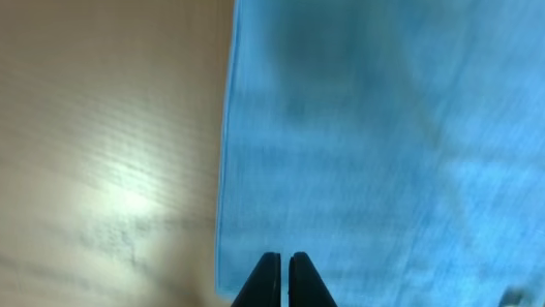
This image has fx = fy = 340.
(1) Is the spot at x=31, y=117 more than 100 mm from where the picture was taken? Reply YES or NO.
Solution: YES
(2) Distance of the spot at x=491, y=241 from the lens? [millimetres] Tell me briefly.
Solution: I'd estimate 271 mm.
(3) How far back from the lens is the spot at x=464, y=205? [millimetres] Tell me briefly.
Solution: 259 mm or so.
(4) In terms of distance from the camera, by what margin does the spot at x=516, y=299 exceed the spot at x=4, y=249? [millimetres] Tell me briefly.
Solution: Something like 72 mm.
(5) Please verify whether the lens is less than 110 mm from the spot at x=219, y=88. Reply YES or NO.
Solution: NO
